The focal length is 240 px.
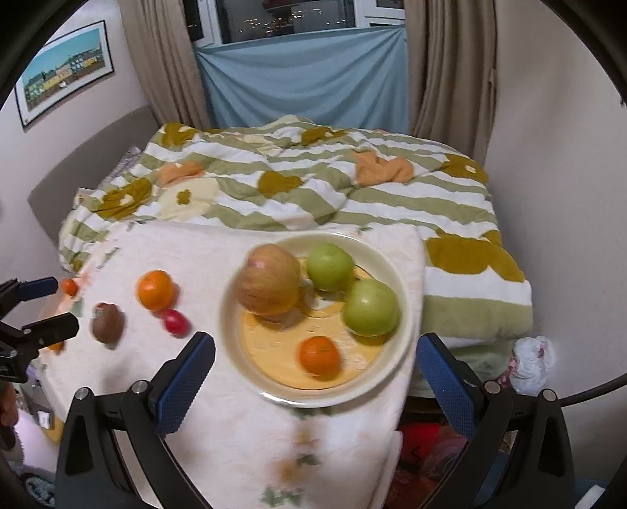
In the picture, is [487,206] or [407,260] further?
[487,206]

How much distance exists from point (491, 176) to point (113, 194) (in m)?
1.820

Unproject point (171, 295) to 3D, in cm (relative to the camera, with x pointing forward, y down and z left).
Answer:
(27.4, 3.5, 18.7)

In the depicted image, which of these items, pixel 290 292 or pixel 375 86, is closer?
pixel 290 292

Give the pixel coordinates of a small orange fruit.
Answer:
[69,287]

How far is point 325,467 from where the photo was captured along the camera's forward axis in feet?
0.514

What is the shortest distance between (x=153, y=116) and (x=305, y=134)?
4.091ft

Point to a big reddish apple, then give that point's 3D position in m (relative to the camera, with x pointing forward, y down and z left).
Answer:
(269, 284), at (0.211, 0.015, 0.040)

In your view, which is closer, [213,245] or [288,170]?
[213,245]

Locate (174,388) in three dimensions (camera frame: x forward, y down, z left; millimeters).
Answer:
(66, 42, 48)

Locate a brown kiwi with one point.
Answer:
(108, 323)

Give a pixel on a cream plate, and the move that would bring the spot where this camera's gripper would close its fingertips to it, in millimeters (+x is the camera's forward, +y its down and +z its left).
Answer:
(251,376), offset (68, 62, 58)

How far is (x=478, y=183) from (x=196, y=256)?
2.906ft

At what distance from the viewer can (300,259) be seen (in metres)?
0.302

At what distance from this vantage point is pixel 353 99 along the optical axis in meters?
1.140

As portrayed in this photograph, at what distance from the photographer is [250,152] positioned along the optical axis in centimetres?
88.2

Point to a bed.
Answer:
(314,188)

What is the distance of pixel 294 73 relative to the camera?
3.531 ft

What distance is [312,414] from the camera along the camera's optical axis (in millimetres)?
193

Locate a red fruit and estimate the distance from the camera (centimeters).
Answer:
[175, 322], 24.4 centimeters

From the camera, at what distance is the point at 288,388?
0.199m

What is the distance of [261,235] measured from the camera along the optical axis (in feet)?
1.193

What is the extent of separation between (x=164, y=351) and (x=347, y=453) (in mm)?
234
